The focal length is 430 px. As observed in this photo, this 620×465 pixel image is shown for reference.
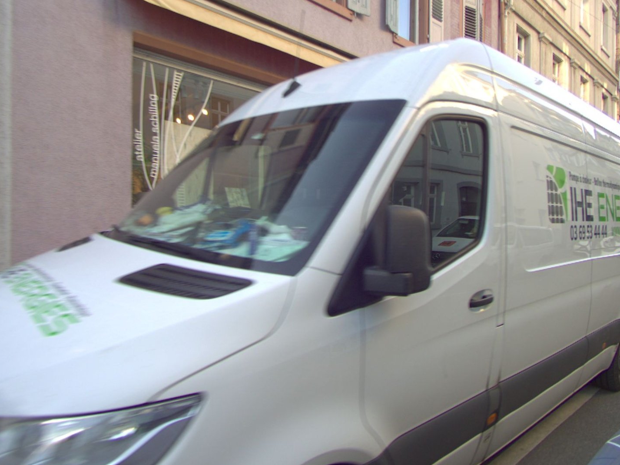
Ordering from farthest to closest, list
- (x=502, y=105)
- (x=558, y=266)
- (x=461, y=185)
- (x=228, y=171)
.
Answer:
1. (x=558, y=266)
2. (x=461, y=185)
3. (x=502, y=105)
4. (x=228, y=171)

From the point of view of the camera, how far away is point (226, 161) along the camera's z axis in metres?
2.15

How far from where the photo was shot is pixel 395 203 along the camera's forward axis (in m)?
1.81

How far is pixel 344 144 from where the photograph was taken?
1734 millimetres

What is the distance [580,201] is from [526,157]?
88cm

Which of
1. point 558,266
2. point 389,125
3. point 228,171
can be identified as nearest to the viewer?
point 389,125

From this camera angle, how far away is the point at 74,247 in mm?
1949

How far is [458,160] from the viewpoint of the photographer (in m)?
2.23

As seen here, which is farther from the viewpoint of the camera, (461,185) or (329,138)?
(461,185)

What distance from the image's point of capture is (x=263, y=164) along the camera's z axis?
1918 millimetres

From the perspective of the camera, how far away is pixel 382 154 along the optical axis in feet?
5.63

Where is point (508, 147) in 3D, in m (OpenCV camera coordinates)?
(0.90, -0.37, 2.04)

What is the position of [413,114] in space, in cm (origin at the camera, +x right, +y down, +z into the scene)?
(43, -48, 185)

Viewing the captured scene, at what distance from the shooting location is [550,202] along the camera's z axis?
281 centimetres

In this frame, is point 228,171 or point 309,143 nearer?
point 309,143

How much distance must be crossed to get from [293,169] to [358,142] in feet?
0.91

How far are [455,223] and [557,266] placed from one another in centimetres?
98

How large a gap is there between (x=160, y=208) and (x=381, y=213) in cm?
148

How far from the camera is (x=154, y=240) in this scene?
186 centimetres

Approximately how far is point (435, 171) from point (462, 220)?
0.91ft

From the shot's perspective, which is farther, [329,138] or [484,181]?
[484,181]

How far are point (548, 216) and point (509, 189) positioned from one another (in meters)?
0.62

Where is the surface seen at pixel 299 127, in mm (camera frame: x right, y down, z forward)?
(-55, -479, 2057)
